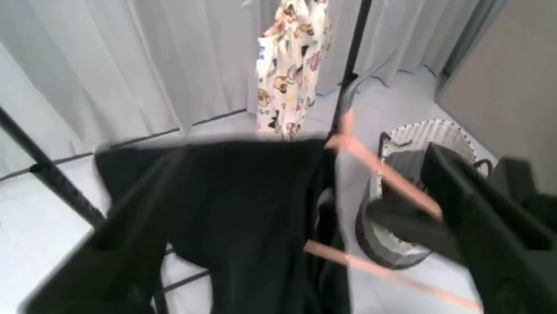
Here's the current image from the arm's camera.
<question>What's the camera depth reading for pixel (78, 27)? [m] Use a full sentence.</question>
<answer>The camera is separated from pixel (78, 27) by 1.1 meters.</answer>
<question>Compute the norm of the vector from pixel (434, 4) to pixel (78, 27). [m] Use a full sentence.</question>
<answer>Between pixel (434, 4) and pixel (78, 27), the distance is 1.7 meters.</answer>
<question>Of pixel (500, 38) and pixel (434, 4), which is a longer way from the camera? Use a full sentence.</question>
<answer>Measured from the camera, the farther of pixel (500, 38) and pixel (434, 4) is pixel (434, 4).</answer>
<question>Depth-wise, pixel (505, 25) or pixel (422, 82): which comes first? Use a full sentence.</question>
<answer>Of pixel (505, 25) and pixel (422, 82), the one in front from the camera's view is pixel (505, 25).</answer>
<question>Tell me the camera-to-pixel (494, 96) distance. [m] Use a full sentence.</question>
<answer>From the viewpoint of this photo, pixel (494, 96) is 1.5 meters away.</answer>
